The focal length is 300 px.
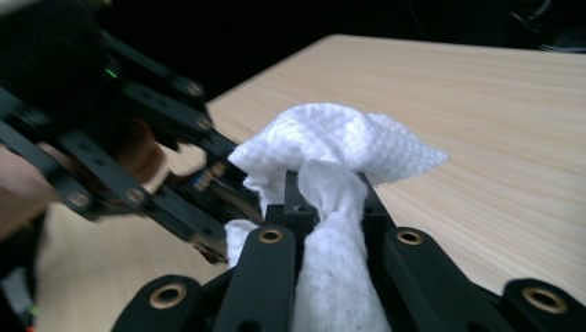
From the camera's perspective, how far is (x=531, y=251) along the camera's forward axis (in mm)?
194

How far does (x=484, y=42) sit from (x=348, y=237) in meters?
1.847

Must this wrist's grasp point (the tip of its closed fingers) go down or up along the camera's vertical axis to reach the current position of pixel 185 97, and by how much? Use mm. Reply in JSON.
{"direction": "up", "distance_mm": 44}

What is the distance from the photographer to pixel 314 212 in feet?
0.260

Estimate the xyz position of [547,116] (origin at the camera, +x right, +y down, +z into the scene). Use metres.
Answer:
(0.241, -0.046, 0.281)

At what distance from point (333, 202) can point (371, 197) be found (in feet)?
0.042

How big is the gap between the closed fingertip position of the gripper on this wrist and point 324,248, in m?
0.046

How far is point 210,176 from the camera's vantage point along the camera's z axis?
0.473 feet

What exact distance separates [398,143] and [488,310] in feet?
0.198

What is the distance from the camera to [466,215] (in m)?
0.227

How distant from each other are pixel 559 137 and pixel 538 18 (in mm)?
1561

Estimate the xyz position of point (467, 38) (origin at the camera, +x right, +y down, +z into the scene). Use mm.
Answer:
(899, -655, 1529)

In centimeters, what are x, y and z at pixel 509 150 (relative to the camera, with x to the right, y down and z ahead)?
(19.2, -1.4, 26.4)

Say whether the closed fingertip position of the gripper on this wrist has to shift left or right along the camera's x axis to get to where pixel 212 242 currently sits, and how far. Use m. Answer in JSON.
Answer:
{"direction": "left", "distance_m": 0.044}

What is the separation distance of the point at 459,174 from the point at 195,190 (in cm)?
22.3

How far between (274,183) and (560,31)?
1.834 m

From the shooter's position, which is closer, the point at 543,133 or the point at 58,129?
the point at 58,129

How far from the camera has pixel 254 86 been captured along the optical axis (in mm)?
546

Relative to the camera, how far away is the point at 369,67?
1.544 feet

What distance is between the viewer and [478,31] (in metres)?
1.492

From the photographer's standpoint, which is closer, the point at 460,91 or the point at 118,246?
the point at 118,246

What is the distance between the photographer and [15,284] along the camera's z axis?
31.3 cm

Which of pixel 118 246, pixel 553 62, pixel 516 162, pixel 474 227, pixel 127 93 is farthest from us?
pixel 553 62

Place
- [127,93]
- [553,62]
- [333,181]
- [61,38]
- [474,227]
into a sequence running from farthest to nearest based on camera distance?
[553,62], [474,227], [127,93], [61,38], [333,181]

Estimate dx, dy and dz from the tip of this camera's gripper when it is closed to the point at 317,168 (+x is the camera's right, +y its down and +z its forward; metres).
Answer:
(-0.002, -0.006, -0.025)

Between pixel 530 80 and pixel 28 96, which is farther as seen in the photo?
pixel 530 80

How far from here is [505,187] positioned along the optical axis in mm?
236
